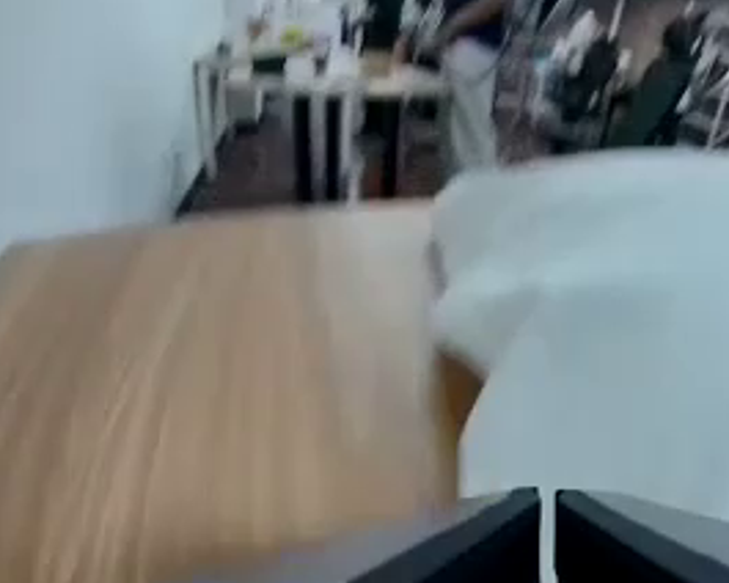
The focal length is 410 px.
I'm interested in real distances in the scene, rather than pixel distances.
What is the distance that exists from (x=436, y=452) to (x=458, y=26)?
1.803 m

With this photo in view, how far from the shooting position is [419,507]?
20.9 centimetres

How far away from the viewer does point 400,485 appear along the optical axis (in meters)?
0.221

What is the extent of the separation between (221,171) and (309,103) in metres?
1.451

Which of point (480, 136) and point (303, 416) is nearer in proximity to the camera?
point (303, 416)

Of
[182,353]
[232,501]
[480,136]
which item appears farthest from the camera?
[480,136]

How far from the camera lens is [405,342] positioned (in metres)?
0.317

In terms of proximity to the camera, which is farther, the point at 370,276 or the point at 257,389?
the point at 370,276

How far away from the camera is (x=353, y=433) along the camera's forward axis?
253 millimetres

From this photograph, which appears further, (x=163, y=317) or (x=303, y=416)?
(x=163, y=317)

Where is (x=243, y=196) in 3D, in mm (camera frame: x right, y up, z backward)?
(-741, 558, -2625)

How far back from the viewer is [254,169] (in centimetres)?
302.8

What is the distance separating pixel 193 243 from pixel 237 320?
0.494 ft

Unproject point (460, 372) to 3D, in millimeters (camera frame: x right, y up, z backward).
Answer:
(65, -58, -287)

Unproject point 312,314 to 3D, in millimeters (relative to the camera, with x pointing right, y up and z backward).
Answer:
(-42, -18, -350)

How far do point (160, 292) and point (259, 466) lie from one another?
0.210 m

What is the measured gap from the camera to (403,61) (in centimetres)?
200.2

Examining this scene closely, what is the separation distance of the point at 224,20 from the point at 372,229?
3699mm

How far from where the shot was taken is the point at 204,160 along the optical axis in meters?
2.862

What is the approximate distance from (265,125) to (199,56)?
1.503 meters

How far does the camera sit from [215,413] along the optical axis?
0.272 m

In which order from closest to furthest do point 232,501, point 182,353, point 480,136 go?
point 232,501 → point 182,353 → point 480,136

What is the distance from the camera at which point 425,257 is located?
42.4 cm
